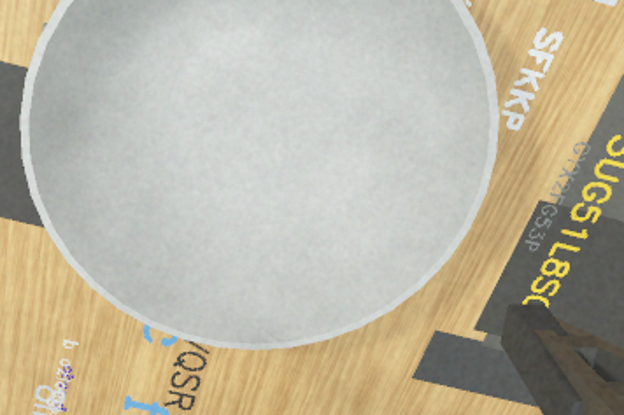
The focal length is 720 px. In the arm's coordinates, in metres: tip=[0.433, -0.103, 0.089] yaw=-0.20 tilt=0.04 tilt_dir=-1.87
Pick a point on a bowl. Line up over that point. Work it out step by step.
Bowl: at (260, 123)
Spot straight below the gripper: (233, 90)
Error right in the image ≈ 0.011 m
Error up in the image ≈ -0.014 m
Image right, in the arm's axes = (cos(yaw), sin(yaw)) = (cos(-0.20), sin(-0.20)) = (0.980, -0.199)
Image up, in the arm's axes = (-sin(yaw), cos(yaw)) = (0.199, 0.980)
Move = error right × image right + error up × image up = 0.011 × (0.980, -0.199) + (-0.014) × (0.199, 0.980) = (0.008, -0.016) m
Goal = tip + move = (0.433, -0.103) + (0.008, -0.016) = (0.441, -0.119) m
Distance to move = √(0.008² + (-0.016)²) = 0.018 m
Lined up to begin with (within 0.02 m)? 0.018 < 0.02, so yes
